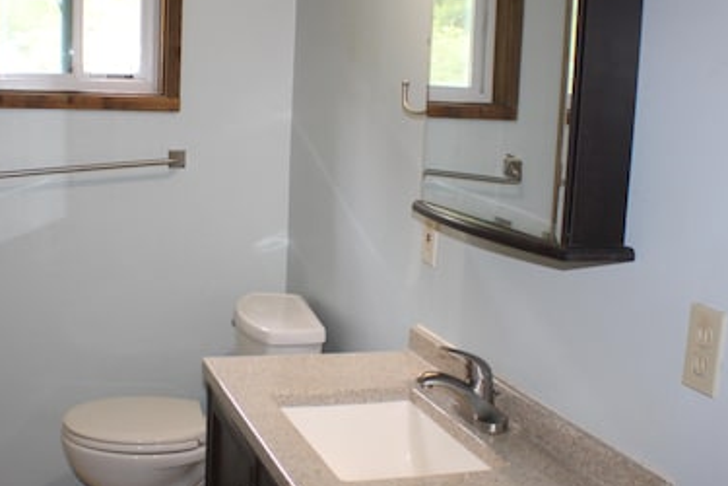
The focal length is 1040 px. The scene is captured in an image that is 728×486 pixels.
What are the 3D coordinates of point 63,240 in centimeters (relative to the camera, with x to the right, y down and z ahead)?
(-98, -1, 335)

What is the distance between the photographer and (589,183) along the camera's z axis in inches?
63.8

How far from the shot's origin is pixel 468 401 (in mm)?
1981

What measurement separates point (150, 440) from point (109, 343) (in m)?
0.66

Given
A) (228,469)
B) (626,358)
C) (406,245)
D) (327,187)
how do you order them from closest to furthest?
(626,358) < (228,469) < (406,245) < (327,187)

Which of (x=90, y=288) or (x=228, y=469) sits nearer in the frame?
(x=228, y=469)

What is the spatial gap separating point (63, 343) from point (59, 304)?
0.44 feet

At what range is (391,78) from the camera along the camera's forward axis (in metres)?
2.58

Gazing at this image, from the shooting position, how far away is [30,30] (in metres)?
3.28

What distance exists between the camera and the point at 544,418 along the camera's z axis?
188 centimetres

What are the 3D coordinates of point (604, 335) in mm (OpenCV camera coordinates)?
(391, 151, 1732)

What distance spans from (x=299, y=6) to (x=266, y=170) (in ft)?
1.79

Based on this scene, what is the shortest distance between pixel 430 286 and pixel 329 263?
74cm

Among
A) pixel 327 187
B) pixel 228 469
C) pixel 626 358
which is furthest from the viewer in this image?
pixel 327 187

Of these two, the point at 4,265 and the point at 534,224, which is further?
the point at 4,265

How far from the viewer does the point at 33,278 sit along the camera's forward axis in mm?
3338

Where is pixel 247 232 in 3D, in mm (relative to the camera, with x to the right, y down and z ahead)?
(-395, -36, 3525)

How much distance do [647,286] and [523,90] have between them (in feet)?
1.31

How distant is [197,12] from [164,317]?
1016 millimetres

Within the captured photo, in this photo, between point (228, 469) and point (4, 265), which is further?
point (4, 265)

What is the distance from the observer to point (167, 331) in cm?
351

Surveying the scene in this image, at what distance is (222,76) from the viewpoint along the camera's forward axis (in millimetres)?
3421

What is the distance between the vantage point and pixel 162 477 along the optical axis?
292 cm
